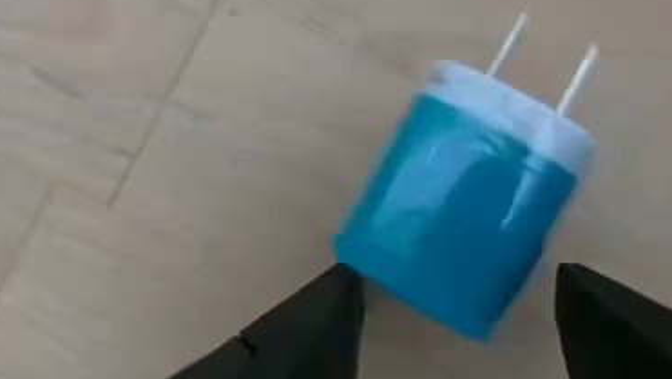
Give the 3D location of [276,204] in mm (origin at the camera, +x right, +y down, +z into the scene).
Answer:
(-11, 3, 112)

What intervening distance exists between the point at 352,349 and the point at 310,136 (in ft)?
0.130

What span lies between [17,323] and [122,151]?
3.6 cm

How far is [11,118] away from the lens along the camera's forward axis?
113 millimetres

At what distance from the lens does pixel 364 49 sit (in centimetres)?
11.1

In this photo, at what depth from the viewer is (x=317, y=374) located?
76 millimetres

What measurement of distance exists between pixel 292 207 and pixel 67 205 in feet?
0.133

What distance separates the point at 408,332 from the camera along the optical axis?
0.111 metres

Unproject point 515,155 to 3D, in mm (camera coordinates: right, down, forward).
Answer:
(28, -5, 88)

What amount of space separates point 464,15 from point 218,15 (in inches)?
1.83

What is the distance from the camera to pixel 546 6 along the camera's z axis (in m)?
0.111

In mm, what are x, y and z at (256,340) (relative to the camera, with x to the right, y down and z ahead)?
(-10, 19, 75)

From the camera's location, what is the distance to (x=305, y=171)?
0.366ft

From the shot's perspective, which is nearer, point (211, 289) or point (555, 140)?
point (555, 140)

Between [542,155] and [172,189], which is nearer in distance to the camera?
[542,155]

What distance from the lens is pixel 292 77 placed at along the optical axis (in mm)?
112

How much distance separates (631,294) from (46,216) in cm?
10.2

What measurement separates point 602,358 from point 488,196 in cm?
2.9

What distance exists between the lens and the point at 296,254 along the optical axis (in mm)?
111

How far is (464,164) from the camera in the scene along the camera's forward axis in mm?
90

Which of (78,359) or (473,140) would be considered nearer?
(473,140)
